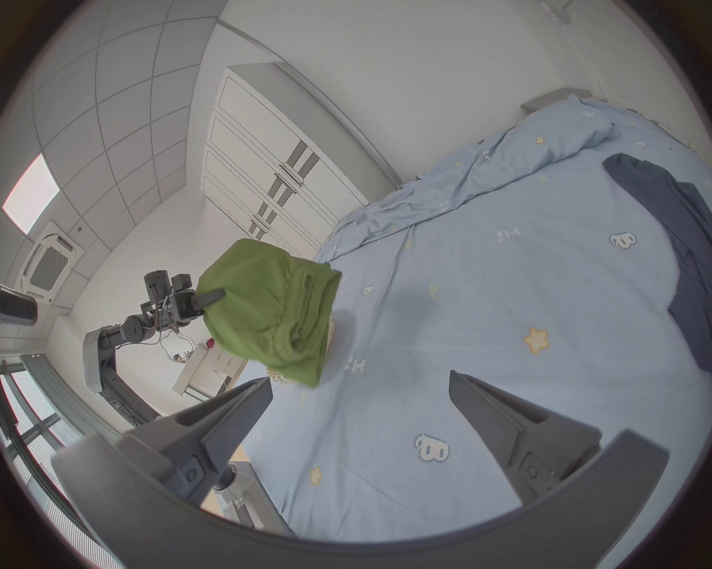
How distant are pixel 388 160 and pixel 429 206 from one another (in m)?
1.16

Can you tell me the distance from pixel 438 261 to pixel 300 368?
384mm

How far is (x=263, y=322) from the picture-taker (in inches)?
11.77

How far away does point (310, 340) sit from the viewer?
0.33m

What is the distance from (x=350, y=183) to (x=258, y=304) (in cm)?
118.9

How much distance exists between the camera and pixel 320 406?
0.39 m

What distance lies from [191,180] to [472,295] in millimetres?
4303

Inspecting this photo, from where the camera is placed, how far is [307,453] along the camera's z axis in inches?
12.30

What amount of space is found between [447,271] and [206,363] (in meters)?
3.57

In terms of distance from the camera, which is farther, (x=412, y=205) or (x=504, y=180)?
(x=412, y=205)

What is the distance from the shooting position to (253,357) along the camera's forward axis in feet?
0.95

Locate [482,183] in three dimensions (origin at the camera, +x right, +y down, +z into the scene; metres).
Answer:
(0.377, -0.301, 0.467)

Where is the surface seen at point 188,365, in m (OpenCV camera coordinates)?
(-2.614, 1.252, 2.298)

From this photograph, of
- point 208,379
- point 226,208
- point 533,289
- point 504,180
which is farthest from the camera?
point 208,379

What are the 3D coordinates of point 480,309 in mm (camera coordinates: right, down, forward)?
(209, 41, 287)

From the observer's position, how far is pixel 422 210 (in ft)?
2.06

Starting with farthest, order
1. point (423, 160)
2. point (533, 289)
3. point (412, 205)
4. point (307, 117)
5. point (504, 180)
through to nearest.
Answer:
point (423, 160)
point (307, 117)
point (412, 205)
point (504, 180)
point (533, 289)

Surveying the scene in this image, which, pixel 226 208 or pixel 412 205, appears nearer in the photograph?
pixel 412 205

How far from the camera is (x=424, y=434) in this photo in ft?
0.72

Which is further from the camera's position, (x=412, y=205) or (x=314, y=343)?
(x=412, y=205)

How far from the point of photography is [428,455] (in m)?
0.19

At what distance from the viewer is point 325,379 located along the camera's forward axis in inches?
17.28

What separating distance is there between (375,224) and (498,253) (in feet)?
1.90
